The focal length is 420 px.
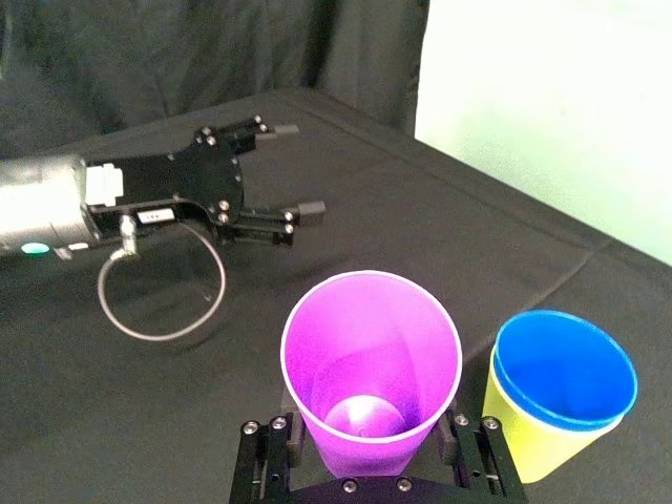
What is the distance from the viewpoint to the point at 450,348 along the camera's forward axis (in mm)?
150

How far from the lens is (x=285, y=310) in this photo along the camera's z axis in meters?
0.352

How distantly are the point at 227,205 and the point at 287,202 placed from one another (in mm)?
209

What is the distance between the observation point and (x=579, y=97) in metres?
0.636

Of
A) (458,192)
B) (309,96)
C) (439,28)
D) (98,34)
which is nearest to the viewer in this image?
(458,192)

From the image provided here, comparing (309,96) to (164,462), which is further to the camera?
(309,96)

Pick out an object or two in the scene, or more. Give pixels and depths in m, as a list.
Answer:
- yellow-green plastic cup (531, 446): 0.205 m
- blue plastic cup (565, 368): 0.232 m
- smooth tapered purple plastic cup (370, 363): 0.185 m

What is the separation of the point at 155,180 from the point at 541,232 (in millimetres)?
361

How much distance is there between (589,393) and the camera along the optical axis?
21.9cm

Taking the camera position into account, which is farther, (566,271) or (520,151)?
(520,151)

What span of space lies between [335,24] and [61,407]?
2.331ft

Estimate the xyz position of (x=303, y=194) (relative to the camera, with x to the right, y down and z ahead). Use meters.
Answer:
(-0.043, -0.075, 0.488)

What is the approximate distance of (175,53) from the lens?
61.8 cm

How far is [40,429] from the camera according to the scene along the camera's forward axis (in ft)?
0.907

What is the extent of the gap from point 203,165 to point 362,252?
17.8cm

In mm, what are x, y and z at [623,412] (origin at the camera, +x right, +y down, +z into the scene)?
(125, 68, 181)

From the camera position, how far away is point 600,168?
2.141ft

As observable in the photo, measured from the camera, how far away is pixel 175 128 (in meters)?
0.638
